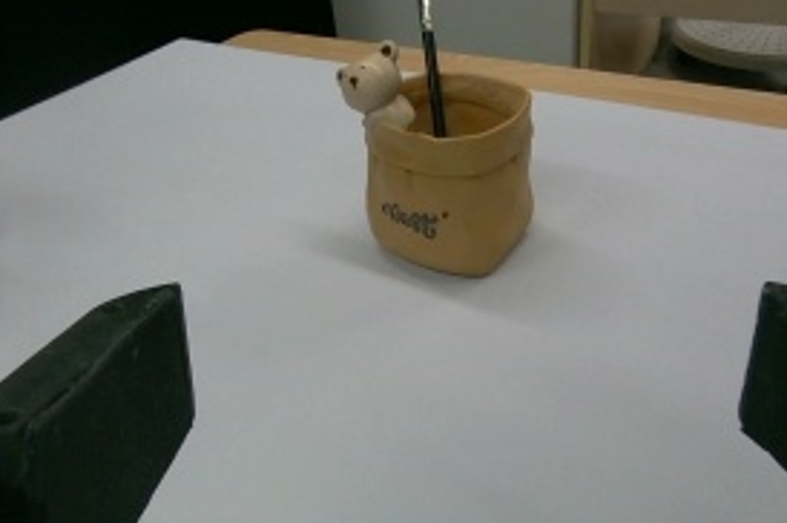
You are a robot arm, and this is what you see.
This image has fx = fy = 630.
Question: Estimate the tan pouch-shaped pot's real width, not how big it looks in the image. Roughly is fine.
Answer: 7 centimetres.

